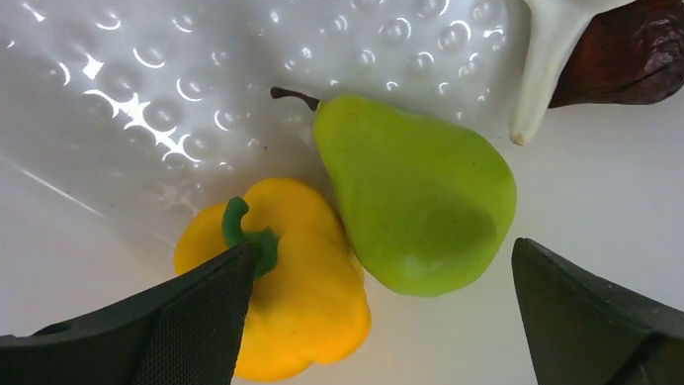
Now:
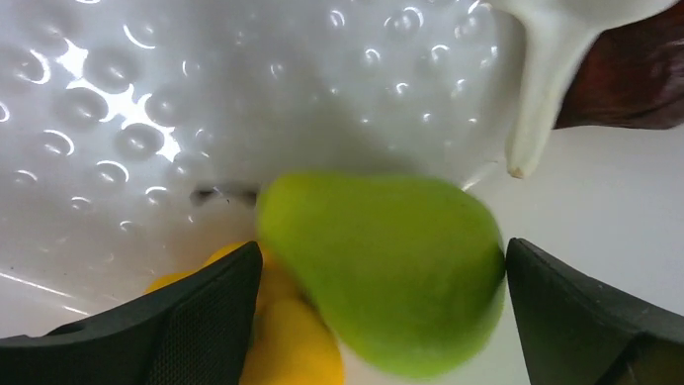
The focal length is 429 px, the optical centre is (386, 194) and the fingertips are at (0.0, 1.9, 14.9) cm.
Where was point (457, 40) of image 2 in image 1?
[474, 21]
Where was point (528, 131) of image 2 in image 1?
[529, 102]
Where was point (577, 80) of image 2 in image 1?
[573, 59]
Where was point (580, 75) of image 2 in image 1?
[576, 55]
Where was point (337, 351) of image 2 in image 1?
[356, 278]
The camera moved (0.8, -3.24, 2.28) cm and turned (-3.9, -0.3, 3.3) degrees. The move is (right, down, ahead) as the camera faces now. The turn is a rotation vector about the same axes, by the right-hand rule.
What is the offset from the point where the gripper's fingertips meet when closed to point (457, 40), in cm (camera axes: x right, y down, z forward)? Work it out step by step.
Match in image 1: (474, 21)
Lens distortion: small
Without the rotation = (474, 21) rotated by (3.9, 0.3, -3.3) degrees = (468, -19)
Disparity in y = -19 - 40 = -59 px
Pixels from centre = -19 - 194 = -213 px
Depth = (focal length * move down - pixels from centre * move ahead) / disparity = (429 * (-3.24) - (-213) * 2.28) / (-59) = (-1389.96 - (-485.64)) / (-59) = -904.32 / (-59) = 15.3 cm
Right of the camera = (x - centre x) * depth / focal length = (457 - 386) * 15.3 / 429 = 2.5 cm
Down from the camera = (y - centre y) * depth / focal length = (40 - 194) * 15.3 / 429 = -5.5 cm
Offset = (right, down, depth) - fingertips = (2.5, -5.5, 15.3) - (0.0, 1.9, 14.9) = (2.5, -7.4, 0.4) cm
Between the fingers? no
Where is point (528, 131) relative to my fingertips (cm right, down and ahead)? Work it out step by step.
Match in image 1: (529, 102)
Lens distortion: small
Without the rotation = (529, 102) rotated by (3.9, 0.3, -3.3) degrees = (528, 62)
Disparity in y = 62 - 131 = -69 px
Pixels from centre = 62 - 194 = -132 px
Depth = (focal length * move down - pixels from centre * move ahead) / disparity = (429 * (-3.24) - (-132) * 2.28) / (-69) = (-1389.96 - (-300.96)) / (-69) = -1089 / (-69) = 15.8 cm
Right of the camera = (x - centre x) * depth / focal length = (528 - 386) * 15.8 / 429 = 5.2 cm
Down from the camera = (y - centre y) * depth / focal length = (131 - 194) * 15.8 / 429 = -2.3 cm
Offset = (right, down, depth) - fingertips = (5.2, -2.3, 15.8) - (0.0, 1.9, 14.9) = (5.2, -4.2, 0.9) cm
Between the fingers? no
